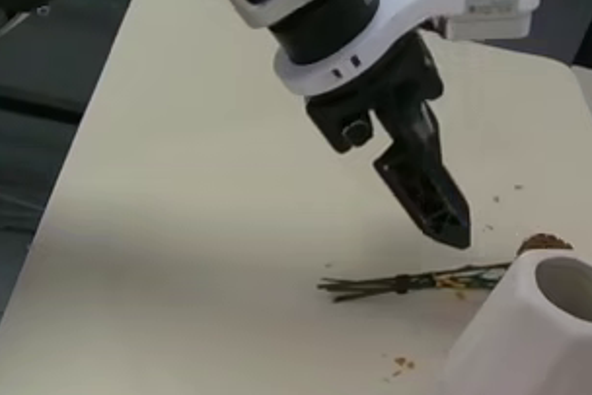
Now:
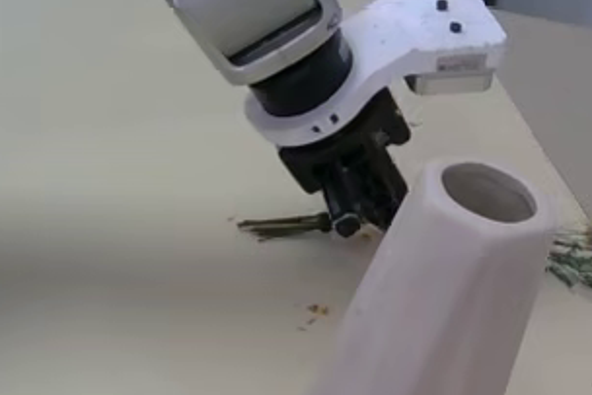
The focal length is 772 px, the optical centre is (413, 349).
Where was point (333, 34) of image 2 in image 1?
moved
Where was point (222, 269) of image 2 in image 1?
[319, 314]
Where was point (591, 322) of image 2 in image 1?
out of view
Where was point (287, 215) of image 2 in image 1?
[386, 267]
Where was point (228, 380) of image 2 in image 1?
out of view
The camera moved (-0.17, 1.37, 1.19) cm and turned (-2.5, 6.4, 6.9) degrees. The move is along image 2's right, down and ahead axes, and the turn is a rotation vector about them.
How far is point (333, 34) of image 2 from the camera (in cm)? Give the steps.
Match in image 1: it moved, so can't triangulate
Depth by eye ~ 33.0 cm
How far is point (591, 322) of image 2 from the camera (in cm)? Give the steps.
Match in image 1: out of view, so can't triangulate
Depth by eye ~ 44.2 cm
